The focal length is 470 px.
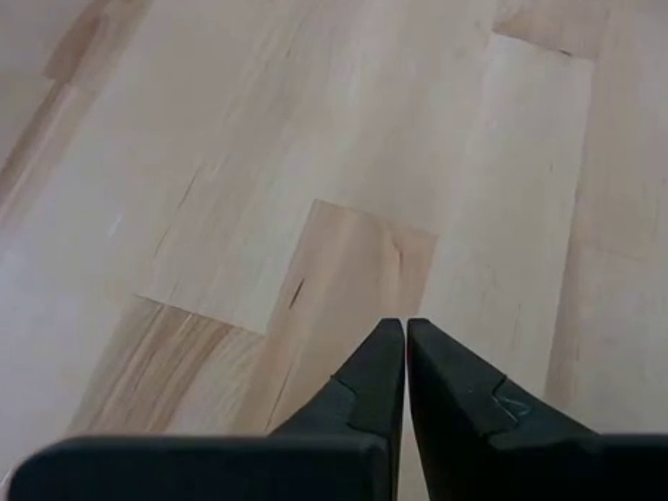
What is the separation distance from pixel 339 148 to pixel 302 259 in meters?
0.043

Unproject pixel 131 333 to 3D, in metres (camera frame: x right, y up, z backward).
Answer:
(-0.062, -0.025, -0.147)

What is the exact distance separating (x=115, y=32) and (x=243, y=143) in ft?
0.230

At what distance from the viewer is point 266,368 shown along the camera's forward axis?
0.143 metres

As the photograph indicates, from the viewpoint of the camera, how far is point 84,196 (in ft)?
0.532

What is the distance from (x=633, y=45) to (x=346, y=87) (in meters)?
0.120

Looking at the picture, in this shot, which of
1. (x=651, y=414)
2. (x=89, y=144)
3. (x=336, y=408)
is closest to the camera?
(x=336, y=408)

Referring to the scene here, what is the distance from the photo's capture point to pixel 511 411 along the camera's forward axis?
0.202ft

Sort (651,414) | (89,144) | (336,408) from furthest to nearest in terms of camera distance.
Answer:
(89,144)
(651,414)
(336,408)

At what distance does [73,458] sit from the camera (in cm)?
3.6

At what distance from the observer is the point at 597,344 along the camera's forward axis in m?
0.145

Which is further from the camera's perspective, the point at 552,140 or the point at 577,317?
the point at 552,140

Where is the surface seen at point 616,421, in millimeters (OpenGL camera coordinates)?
(87, -52, -137)

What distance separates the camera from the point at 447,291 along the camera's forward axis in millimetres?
151

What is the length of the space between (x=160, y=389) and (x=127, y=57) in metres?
0.123

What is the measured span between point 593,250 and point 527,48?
0.283ft

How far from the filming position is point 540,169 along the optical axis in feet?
0.543

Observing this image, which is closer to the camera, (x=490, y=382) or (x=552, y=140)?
(x=490, y=382)

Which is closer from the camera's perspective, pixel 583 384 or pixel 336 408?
pixel 336 408

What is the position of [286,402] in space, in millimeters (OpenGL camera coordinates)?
(-14, -45, -140)

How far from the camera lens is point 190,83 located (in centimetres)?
17.7

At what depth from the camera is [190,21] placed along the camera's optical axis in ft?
0.613

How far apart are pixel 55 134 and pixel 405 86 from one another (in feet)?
0.415
